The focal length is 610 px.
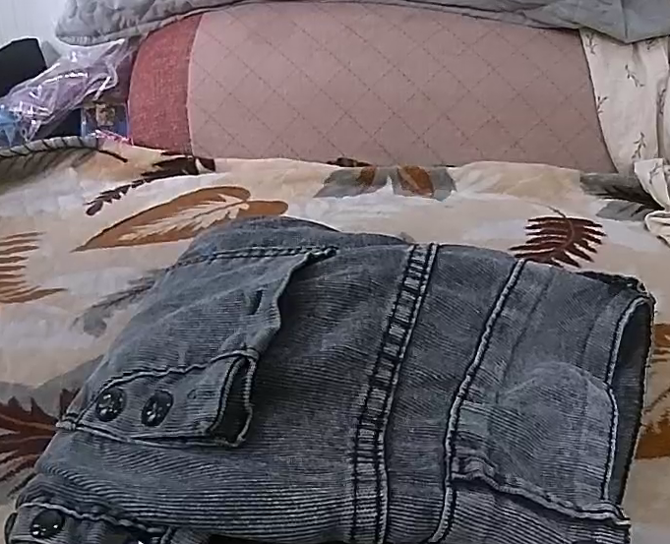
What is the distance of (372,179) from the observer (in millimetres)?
554

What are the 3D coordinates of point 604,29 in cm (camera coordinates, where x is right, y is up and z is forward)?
(25.2, 24.3, 50.6)

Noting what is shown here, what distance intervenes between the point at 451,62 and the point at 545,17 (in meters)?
0.106

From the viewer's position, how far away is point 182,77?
61.9 cm

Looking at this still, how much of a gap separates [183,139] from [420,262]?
17.62 inches

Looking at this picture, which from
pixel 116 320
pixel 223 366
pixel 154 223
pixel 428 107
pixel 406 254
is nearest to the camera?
pixel 223 366

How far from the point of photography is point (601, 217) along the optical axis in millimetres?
489

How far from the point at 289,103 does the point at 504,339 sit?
42.3 cm

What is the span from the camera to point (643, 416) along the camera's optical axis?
27.2cm

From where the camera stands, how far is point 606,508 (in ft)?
0.575

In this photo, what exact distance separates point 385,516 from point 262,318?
8.6 cm

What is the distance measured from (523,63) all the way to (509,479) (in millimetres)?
482

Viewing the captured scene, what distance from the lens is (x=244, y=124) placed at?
2.013ft

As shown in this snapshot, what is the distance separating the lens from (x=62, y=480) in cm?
18.8

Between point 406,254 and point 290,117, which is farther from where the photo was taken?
point 290,117

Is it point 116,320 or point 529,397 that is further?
point 116,320

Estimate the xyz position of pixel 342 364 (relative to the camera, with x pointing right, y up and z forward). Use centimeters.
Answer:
(0.3, -3.3, 21.4)

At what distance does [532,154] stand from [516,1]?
156 mm

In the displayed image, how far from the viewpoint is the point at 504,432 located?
212mm

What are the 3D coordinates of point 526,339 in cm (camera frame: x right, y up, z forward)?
(8.2, -2.8, 25.0)

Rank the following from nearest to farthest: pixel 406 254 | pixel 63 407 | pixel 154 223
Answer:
pixel 406 254 → pixel 63 407 → pixel 154 223

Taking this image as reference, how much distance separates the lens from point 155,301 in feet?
0.862

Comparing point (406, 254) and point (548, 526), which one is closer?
point (548, 526)
